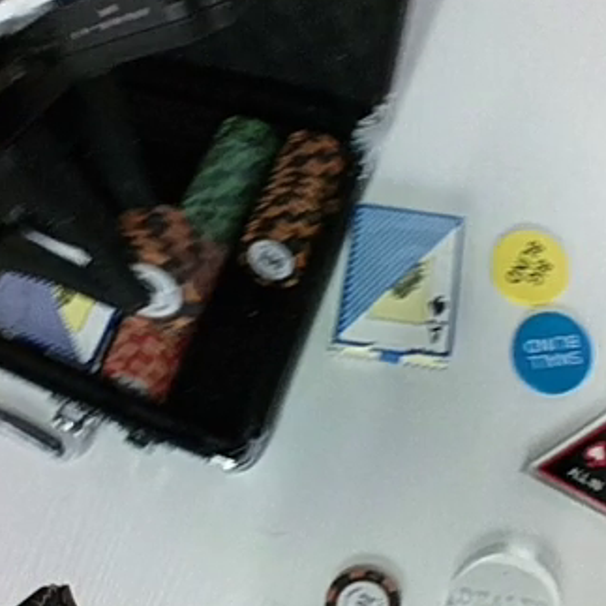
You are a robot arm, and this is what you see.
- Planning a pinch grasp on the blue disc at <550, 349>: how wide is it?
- Approximately 4.9 cm.
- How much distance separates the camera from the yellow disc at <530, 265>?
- Approximately 38.9 cm.
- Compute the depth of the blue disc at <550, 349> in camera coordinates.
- Approximately 36.9 cm.
